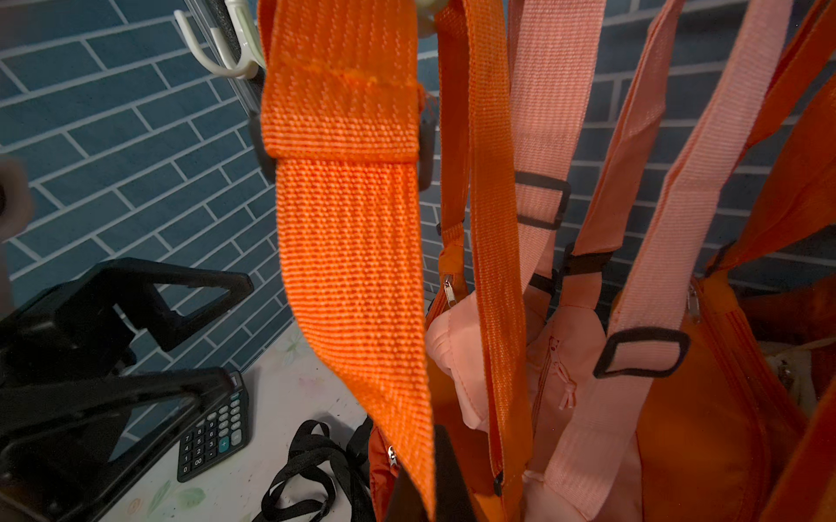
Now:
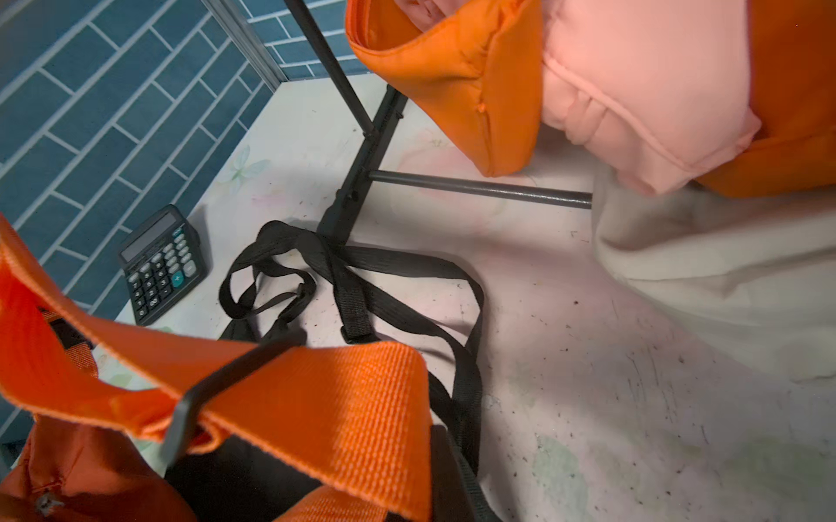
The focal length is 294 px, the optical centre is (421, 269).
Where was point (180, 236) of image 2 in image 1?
[236, 402]
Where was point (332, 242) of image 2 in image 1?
[357, 461]
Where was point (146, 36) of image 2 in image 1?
[264, 244]
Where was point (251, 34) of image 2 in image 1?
hidden
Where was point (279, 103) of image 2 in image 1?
hidden
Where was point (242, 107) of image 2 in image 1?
hidden
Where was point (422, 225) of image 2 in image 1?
hidden
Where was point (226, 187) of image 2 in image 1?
[280, 355]
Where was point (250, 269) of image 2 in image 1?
[284, 454]
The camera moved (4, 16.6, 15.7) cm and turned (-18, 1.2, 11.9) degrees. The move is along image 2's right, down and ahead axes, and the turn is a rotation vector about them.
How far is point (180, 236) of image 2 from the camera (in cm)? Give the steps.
Same point in image 1: (236, 402)
Lens distortion: small, but non-square pixels can throw off triangulation
Depth ≈ 44.0 cm
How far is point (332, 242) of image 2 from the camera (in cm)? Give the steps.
Same point in image 1: (357, 461)
Lens distortion: small, but non-square pixels can throw off triangulation
Depth ≈ 34.7 cm
